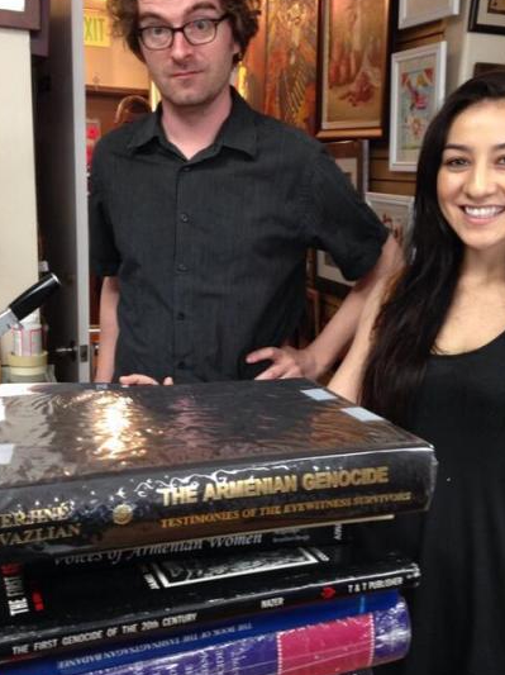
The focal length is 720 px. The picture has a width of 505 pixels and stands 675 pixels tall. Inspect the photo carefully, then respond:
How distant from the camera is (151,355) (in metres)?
1.34

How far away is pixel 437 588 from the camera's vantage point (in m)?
1.04

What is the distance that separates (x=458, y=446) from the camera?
1.01 m

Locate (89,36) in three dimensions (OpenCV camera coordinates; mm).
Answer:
(-1048, -1933, 4646)

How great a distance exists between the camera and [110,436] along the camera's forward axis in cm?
50

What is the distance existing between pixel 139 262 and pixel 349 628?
0.93m

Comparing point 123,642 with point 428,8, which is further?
point 428,8

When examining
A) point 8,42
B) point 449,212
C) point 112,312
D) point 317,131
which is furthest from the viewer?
point 317,131

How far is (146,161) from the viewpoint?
1.37 metres

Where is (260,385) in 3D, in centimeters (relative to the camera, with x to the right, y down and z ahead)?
(1, 4, 65)

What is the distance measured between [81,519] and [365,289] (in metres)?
1.15

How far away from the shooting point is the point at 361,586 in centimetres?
54

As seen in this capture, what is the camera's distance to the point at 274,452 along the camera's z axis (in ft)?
1.55

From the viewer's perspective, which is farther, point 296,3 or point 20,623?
point 296,3

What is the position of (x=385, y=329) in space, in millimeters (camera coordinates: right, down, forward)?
(207, -12, 1128)

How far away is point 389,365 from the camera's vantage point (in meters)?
1.08

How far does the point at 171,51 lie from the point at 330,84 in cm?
164

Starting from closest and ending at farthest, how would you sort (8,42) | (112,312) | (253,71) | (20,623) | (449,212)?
1. (20,623)
2. (449,212)
3. (112,312)
4. (8,42)
5. (253,71)

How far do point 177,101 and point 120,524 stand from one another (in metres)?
0.97

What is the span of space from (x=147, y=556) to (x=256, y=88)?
3.32 m

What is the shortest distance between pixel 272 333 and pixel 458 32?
1140 mm

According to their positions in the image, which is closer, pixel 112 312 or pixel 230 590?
pixel 230 590

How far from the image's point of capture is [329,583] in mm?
531
